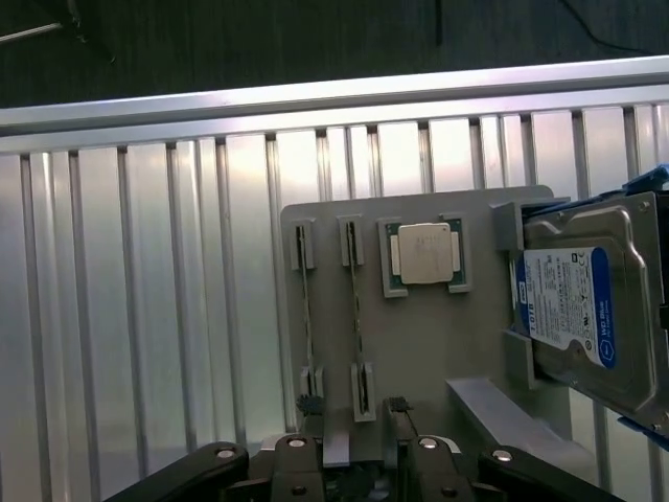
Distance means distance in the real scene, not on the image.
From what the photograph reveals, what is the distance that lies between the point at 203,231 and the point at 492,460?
278mm

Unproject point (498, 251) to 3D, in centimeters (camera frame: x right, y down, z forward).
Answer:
(12.4, -0.3, 30.9)

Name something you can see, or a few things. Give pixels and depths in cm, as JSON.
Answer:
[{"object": "CPU", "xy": [424, 255], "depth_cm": 29.7}, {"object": "blue-labelled hard drive", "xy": [569, 303], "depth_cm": 22.5}]

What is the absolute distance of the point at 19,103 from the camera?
3.858ft

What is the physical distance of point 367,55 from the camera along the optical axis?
3.847 feet

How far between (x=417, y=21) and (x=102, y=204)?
45.07 inches

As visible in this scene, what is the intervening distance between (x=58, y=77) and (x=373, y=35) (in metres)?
0.921

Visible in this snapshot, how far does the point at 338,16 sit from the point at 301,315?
1.138 metres

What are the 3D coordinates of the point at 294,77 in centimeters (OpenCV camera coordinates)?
(-11.3, -50.8, 117.1)

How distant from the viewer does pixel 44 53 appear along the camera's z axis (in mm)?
1184

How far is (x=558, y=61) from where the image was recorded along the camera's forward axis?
1.173 meters

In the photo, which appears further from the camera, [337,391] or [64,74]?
[64,74]

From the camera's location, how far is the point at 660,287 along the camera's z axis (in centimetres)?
16.3

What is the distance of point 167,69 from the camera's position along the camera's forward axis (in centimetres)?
117.7

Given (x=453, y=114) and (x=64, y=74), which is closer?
(x=453, y=114)

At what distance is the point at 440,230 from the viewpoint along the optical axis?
0.974 feet

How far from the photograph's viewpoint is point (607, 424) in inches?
12.40

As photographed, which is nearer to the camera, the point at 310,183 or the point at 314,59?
the point at 310,183
